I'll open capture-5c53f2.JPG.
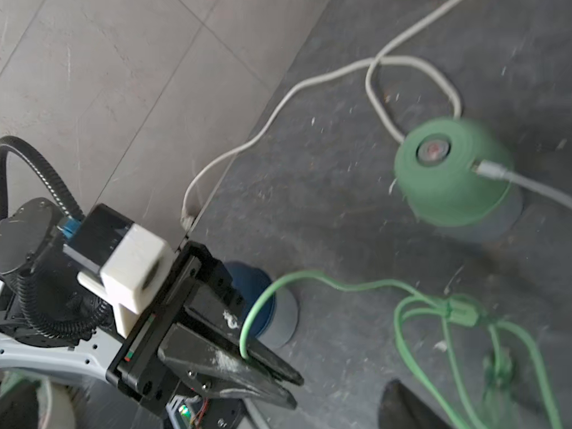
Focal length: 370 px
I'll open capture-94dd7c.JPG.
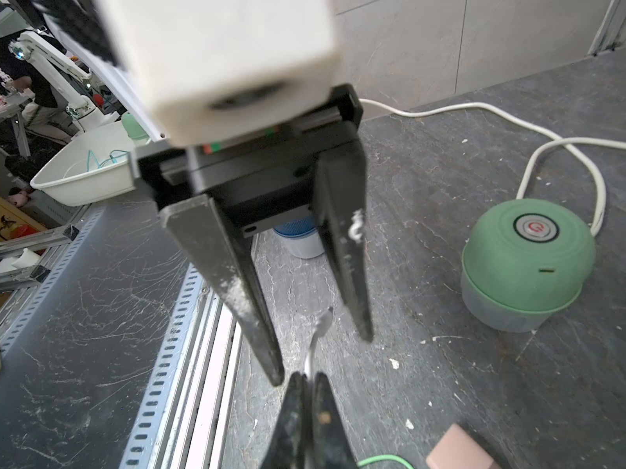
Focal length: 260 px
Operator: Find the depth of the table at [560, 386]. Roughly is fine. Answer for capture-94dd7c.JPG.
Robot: 24 cm
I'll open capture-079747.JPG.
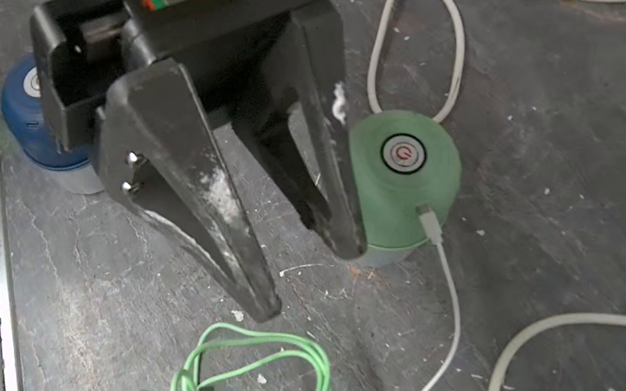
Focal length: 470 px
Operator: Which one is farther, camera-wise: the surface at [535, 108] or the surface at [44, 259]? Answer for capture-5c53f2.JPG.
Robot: the surface at [535, 108]
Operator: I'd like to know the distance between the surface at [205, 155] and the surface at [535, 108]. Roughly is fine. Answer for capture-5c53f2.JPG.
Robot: 57 cm
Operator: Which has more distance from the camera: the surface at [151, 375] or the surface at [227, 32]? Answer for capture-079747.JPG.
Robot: the surface at [151, 375]
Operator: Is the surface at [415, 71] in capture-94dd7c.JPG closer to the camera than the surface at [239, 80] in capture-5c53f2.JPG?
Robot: yes
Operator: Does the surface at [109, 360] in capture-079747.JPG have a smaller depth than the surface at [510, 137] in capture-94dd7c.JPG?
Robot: yes
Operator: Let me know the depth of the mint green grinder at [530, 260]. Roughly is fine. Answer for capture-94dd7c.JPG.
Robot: 20 cm
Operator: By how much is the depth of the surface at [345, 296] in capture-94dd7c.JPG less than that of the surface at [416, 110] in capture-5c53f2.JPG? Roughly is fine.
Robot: 40 cm
